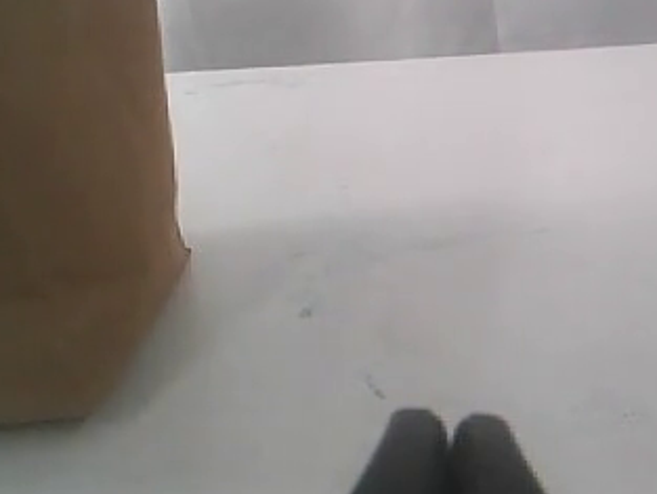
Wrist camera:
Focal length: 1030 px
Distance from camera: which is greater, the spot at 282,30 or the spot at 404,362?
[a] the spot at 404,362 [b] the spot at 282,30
[b]
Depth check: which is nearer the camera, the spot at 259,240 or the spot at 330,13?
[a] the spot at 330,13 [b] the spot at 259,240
[b]
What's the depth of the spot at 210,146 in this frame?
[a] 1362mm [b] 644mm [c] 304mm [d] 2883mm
[b]
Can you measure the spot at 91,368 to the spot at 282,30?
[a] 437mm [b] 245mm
[a]
